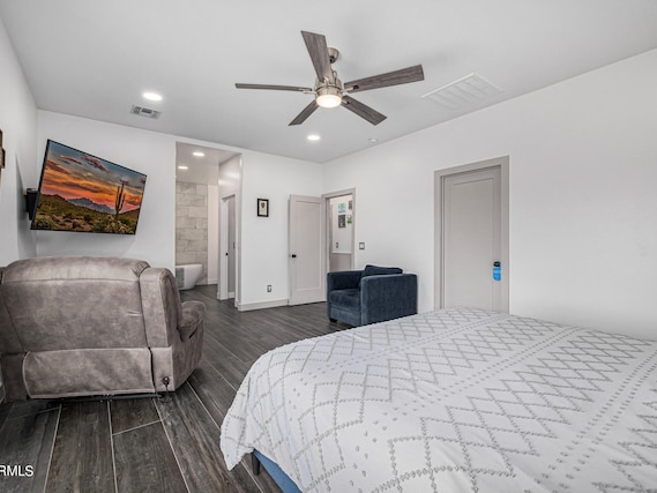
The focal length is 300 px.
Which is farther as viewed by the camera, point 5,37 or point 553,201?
point 553,201

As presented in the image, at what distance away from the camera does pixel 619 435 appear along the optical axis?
884 mm

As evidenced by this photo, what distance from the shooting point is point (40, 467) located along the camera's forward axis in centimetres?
152

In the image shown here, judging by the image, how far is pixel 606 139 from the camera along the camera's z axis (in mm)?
2719

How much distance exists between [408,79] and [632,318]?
2733mm

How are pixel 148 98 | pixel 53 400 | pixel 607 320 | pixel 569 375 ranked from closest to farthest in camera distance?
pixel 569 375, pixel 53 400, pixel 607 320, pixel 148 98

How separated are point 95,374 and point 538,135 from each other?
173 inches

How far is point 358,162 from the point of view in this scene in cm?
523

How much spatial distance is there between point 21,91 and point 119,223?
1.53 meters

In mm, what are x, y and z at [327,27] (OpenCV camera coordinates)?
(-11, -1583, 2172)

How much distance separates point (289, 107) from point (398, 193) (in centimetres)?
202

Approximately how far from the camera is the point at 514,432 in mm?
874

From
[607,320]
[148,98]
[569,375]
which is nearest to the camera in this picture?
[569,375]

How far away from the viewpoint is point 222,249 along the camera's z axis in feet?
20.2

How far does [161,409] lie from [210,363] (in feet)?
2.62

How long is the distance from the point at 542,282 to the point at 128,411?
12.4 ft

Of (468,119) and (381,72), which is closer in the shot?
(381,72)

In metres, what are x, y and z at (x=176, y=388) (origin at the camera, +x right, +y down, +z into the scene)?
(-1.14, 1.06, 2.22)

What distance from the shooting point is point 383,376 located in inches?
48.3

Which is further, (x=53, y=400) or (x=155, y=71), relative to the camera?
(x=155, y=71)

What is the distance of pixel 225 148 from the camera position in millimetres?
4905

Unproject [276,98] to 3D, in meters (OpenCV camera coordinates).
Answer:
(-0.56, -1.60, 3.24)

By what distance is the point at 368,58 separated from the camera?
253 cm
